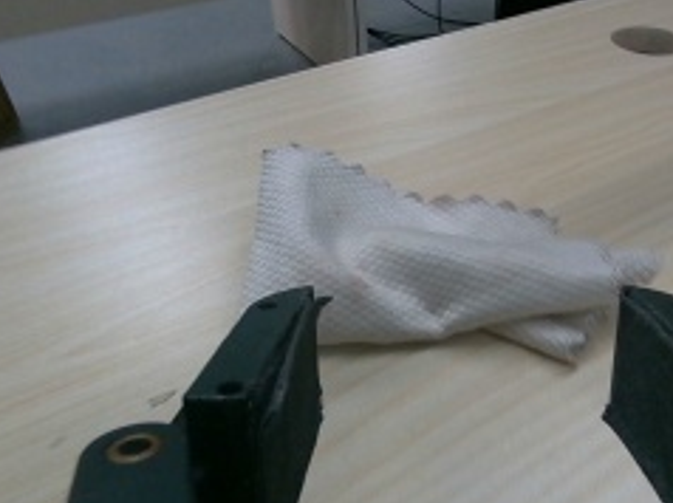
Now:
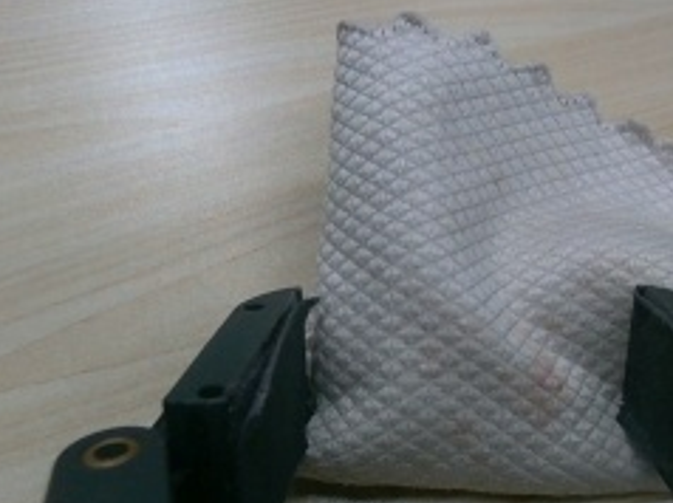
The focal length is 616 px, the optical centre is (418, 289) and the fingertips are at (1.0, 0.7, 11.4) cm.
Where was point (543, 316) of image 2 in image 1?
[360, 264]
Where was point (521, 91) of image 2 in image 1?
[349, 177]
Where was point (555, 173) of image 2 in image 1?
[369, 214]
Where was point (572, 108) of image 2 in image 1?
[377, 186]
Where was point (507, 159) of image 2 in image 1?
[343, 206]
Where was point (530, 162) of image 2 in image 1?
[355, 208]
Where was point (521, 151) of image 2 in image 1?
[350, 203]
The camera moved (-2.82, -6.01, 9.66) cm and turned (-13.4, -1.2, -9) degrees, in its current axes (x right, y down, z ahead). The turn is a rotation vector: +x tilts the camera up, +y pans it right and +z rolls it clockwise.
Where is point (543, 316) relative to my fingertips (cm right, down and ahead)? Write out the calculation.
Same point in image 1: (360, 264)
Lens distortion: small
Without the rotation = (360, 264) rotated by (13.4, 1.2, 9) degrees = (387, 108)
Parallax in y = 108 - 316 = -208 px
Pixels from centre = 108 - 289 = -181 px
Depth = (focal length * move down - pixels from centre * move ahead) / parallax = (616 * (-6.01) - (-181) * 9.66) / (-208) = (-3702.16 - (-1748.46)) / (-208) = -1953.7 / (-208) = 9.4 cm
Right of the camera = (x - centre x) * depth / focal length = (543 - 418) * 9.4 / 616 = 1.9 cm
Down from the camera = (y - centre y) * depth / focal length = (316 - 289) * 9.4 / 616 = 0.4 cm
From the fingertips = (right, down, depth) - fingertips = (1.9, 0.4, 9.4) - (1.0, 0.7, 11.4) = (0.9, -0.3, -2.0) cm
If I closed now, would that point be between the fingertips? yes
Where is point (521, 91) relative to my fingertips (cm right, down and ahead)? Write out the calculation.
Same point in image 1: (349, 177)
Lens distortion: small
Without the rotation = (349, 177) rotated by (13.4, 1.2, 9) degrees = (389, 10)
Parallax in x = 389 - 521 = -132 px
Pixels from centre = 389 - 418 = -29 px
Depth = (focal length * move right - pixels from centre * move ahead) / parallax = (616 * (-2.82) - (-29) * 9.66) / (-132) = (-1737.12 - (-280.14)) / (-132) = -1456.98 / (-132) = 11.0 cm
Right of the camera = (x - centre x) * depth / focal length = (521 - 418) * 11.0 / 616 = 1.8 cm
Down from the camera = (y - centre y) * depth / focal length = (91 - 289) * 11.0 / 616 = -3.5 cm
From the fingertips = (right, down, depth) - fingertips = (1.8, -3.5, 11.0) - (1.0, 0.7, 11.4) = (0.8, -4.2, -0.4) cm
If I closed now, would that point be between the fingertips? no
